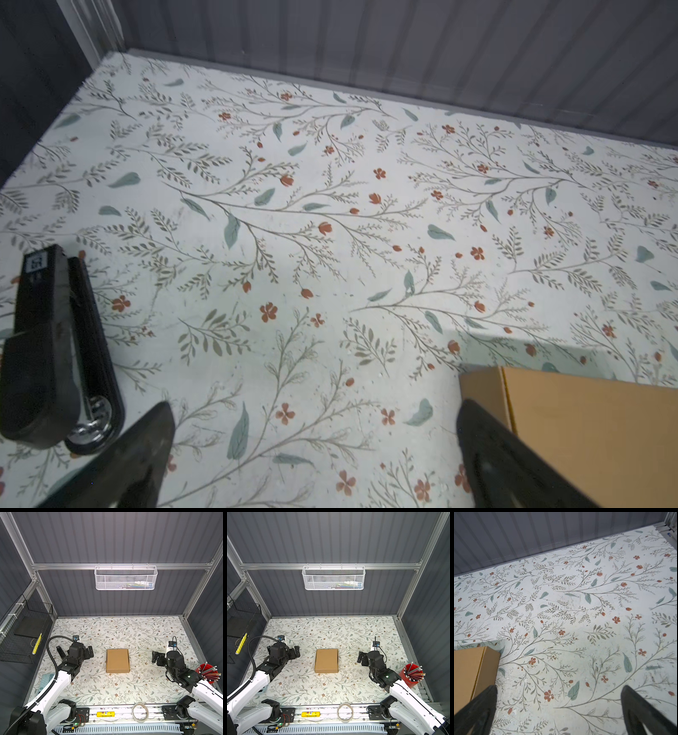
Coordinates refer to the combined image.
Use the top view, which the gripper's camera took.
The gap from the gripper tips to the black stapler at (x=53, y=347) is around 180 millimetres.
